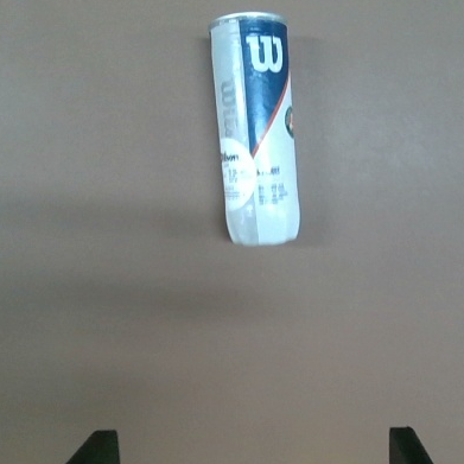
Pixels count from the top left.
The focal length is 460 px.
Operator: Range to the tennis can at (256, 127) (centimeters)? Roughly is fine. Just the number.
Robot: 43
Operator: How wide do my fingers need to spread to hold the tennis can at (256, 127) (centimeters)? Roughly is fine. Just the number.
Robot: 7
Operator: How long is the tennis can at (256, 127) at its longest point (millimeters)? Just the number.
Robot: 211
